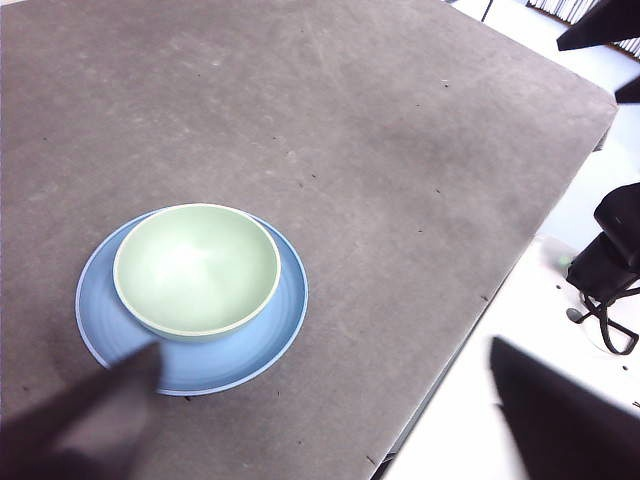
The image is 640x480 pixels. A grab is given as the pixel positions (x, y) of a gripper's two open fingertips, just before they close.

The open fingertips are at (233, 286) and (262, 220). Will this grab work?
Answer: No

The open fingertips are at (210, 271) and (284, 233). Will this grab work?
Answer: Yes

